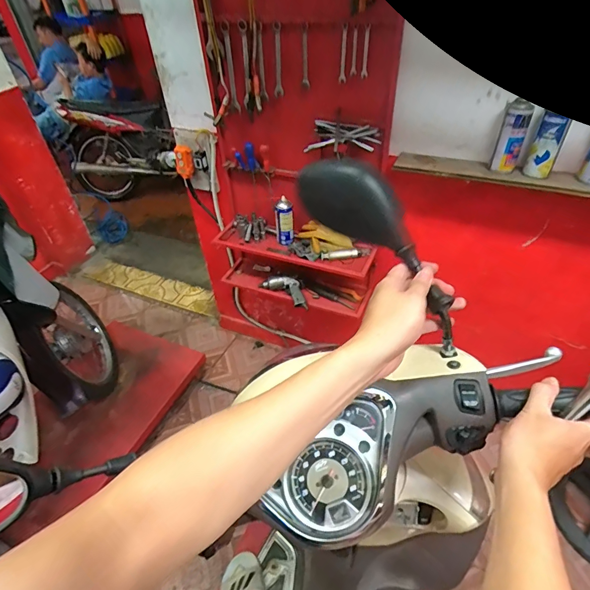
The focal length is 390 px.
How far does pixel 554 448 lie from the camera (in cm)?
36.8

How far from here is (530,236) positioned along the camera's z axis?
1.186 metres

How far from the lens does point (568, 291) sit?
1.244 meters

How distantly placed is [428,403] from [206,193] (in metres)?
1.333

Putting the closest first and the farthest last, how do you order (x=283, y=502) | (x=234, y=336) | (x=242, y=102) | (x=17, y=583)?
(x=17, y=583) < (x=283, y=502) < (x=242, y=102) < (x=234, y=336)

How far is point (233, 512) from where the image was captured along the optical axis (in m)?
0.321

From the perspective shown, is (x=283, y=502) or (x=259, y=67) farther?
(x=259, y=67)

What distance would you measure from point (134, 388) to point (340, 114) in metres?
1.412

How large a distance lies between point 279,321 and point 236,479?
1.644 m

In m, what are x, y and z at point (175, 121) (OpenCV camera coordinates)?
(-0.437, -0.635, 1.421)

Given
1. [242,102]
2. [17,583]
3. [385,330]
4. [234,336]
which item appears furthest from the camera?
[234,336]

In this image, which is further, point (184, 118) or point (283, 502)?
point (184, 118)

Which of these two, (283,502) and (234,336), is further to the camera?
(234,336)

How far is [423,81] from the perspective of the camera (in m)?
1.033

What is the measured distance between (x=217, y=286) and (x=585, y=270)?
4.748 ft

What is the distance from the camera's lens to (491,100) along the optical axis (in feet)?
3.338

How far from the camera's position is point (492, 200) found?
116.4cm

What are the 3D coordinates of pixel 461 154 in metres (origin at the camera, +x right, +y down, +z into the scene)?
(0.478, -0.406, 1.119)

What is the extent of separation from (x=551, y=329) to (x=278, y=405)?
4.345 ft

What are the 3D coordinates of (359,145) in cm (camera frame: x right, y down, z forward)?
(18.4, -42.6, 110.6)

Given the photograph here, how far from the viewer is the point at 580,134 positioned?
0.940m

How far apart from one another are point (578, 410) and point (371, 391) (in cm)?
21.1

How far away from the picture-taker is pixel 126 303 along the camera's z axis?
7.496 feet
